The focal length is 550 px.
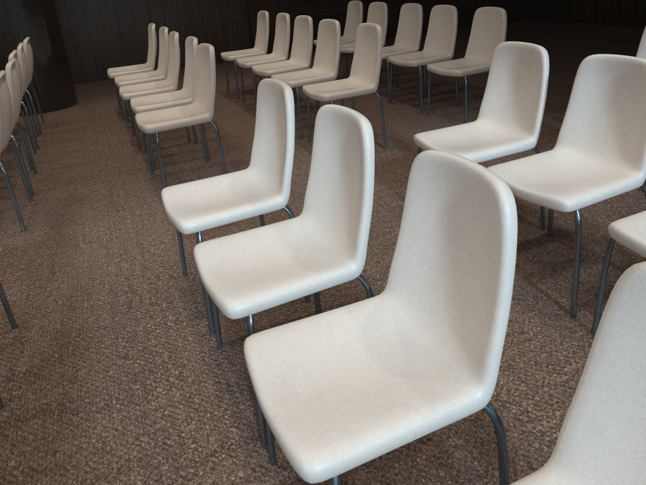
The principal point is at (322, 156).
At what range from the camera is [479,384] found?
1.16 meters

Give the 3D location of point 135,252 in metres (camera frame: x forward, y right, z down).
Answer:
(2.88, -0.97, 0.50)

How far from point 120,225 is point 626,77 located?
106 inches

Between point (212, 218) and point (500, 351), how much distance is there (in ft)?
4.08

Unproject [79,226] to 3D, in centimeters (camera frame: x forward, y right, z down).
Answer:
(325, -143, 41)

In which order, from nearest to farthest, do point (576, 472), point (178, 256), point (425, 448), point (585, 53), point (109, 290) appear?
point (576, 472)
point (425, 448)
point (109, 290)
point (178, 256)
point (585, 53)

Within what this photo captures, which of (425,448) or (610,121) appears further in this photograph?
(610,121)

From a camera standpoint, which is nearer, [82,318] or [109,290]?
[82,318]

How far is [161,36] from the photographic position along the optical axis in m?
5.36

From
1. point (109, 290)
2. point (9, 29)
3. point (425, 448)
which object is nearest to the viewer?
point (425, 448)

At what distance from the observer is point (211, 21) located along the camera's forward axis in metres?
8.46

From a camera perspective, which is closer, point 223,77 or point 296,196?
point 296,196

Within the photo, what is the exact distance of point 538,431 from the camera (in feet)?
5.32

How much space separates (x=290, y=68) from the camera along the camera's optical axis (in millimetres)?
5040

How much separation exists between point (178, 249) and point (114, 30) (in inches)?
236

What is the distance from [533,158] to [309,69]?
2789mm

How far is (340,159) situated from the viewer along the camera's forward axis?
1.86 metres

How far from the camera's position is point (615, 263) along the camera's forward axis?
2.43m

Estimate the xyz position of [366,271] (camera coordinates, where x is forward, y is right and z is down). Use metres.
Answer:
(2.53, 0.20, 0.52)

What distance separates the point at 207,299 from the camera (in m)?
2.13

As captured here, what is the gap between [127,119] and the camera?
5.55 m

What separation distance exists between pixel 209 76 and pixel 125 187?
0.96 metres

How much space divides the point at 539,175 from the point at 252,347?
145 centimetres
